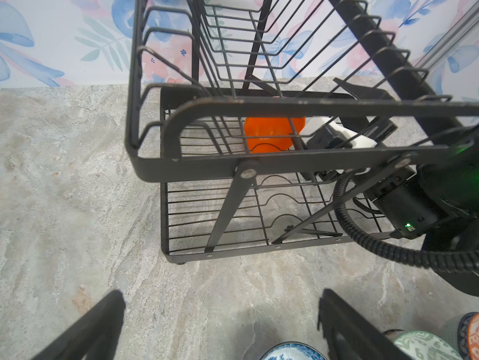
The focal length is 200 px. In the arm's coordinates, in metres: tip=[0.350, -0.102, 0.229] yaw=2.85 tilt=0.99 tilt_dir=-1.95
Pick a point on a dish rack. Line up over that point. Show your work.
Dish rack: at (209, 166)
Spot straight below the gripper: (198, 305)
Offset right in the picture ≈ -0.009 m, ignoring height (the point only appears right of the landing spot because of the viewpoint)
Offset up in the picture ≈ 0.053 m
Picture right, in the arm's axes = (cos(yaw), sin(yaw)) = (cos(2.85), sin(2.85)) = (-0.958, 0.287)
Picture up, in the arm's axes = (-sin(yaw), cos(yaw)) = (-0.287, -0.958)
Move = offset right × picture right + offset up × picture up = -0.009 × (-0.958, 0.287) + 0.053 × (-0.287, -0.958) = (-0.007, -0.053) m
Target = tip + move = (0.350, -0.102) + (-0.007, -0.053) = (0.343, -0.155) m
Distance to move = √((-0.007)² + (-0.053)²) = 0.053 m
Already lined up (within 0.02 m)? 0.053 ≥ 0.02, so no
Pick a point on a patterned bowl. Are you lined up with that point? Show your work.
Patterned bowl: at (421, 345)
Spot straight below the gripper: (198, 305)
Offset right in the picture ≈ 0.260 m
Offset up in the picture ≈ -0.041 m
Picture right, in the arm's axes = (cos(yaw), sin(yaw)) = (cos(2.85), sin(2.85)) = (-0.958, 0.287)
Picture up, in the arm's axes = (-sin(yaw), cos(yaw)) = (-0.287, -0.958)
Move = offset right × picture right + offset up × picture up = 0.260 × (-0.958, 0.287) + (-0.041) × (-0.287, -0.958) = (-0.237, 0.114) m
Target = tip + move = (0.350, -0.102) + (-0.237, 0.114) = (0.113, 0.012) m
Distance to move = √((-0.237)² + 0.114²) = 0.263 m
Lined up (within 0.02 m)? 0.263 ≥ 0.02, so no
